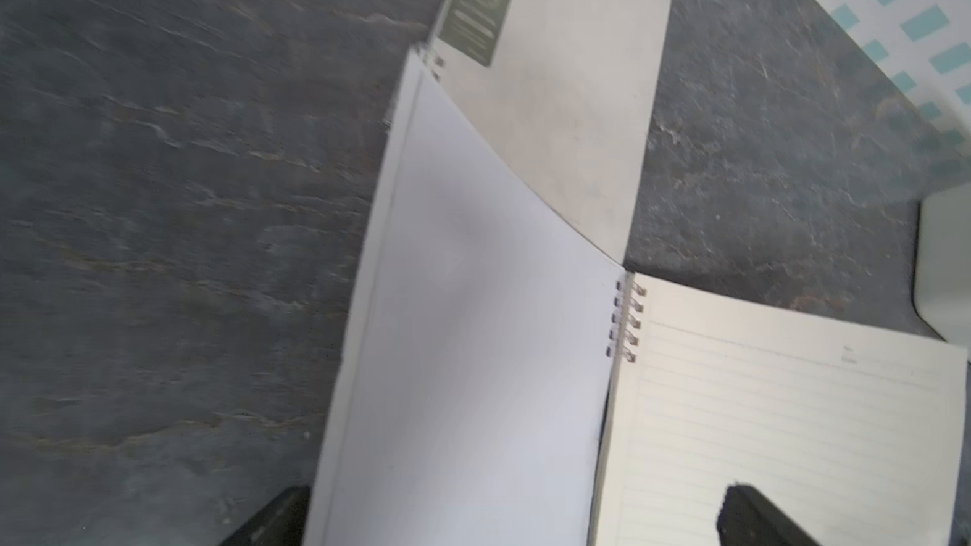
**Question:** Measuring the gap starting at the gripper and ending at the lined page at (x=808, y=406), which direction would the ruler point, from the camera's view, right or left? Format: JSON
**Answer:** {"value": "right"}

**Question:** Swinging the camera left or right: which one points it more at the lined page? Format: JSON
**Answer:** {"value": "right"}

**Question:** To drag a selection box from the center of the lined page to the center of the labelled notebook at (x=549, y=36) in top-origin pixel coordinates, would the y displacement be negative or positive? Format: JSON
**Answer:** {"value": "negative"}

